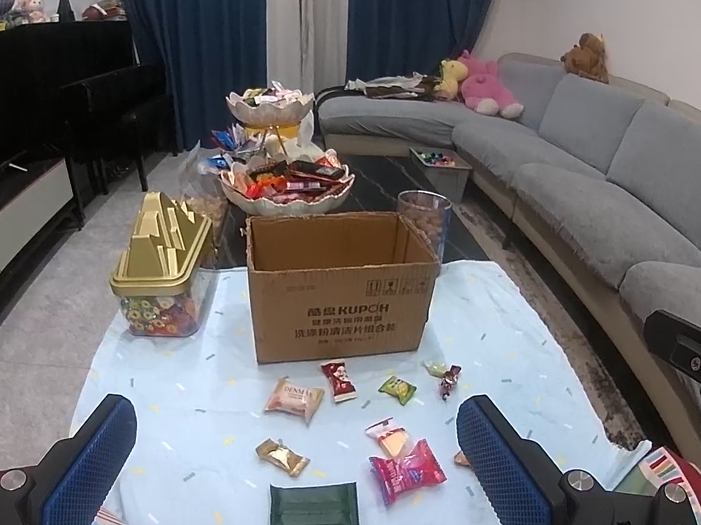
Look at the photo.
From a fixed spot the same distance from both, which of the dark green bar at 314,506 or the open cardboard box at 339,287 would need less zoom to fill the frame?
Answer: The open cardboard box.
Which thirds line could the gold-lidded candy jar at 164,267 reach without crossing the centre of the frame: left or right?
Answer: Left.
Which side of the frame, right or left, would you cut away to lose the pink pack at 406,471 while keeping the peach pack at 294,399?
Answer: Right.
